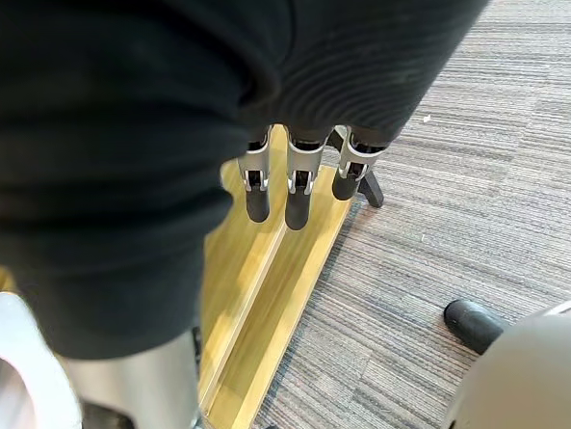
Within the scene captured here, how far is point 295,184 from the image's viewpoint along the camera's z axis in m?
0.148

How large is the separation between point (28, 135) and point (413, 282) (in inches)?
23.27

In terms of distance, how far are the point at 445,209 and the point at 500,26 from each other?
398 millimetres

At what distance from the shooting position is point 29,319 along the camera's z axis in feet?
0.960

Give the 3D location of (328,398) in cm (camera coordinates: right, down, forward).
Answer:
(8.3, 35.5, 54.9)

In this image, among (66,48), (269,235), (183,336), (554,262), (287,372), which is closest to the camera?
(66,48)

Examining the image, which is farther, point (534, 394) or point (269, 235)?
point (269, 235)

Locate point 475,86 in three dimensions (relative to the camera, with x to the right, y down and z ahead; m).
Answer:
(0.375, -0.253, 0.602)

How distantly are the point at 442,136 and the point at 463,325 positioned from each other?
359 mm

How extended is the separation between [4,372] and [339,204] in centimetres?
49.4

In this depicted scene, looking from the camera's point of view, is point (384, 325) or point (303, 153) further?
point (384, 325)

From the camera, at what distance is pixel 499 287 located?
48.6cm

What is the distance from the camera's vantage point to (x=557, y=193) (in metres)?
0.492

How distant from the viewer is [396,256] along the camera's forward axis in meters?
0.571

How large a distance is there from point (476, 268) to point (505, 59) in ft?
1.362

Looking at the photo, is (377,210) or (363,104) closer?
(363,104)

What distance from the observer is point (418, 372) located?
1.635ft

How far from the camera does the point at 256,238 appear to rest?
15.19 inches

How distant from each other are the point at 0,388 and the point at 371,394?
0.525 meters

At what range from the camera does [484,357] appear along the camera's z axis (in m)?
0.151

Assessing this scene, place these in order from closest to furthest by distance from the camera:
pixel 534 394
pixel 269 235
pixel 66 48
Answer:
1. pixel 66 48
2. pixel 534 394
3. pixel 269 235

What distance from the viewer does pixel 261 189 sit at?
0.146m

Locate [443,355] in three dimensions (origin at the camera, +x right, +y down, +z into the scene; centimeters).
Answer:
(26.7, 23.8, 49.0)
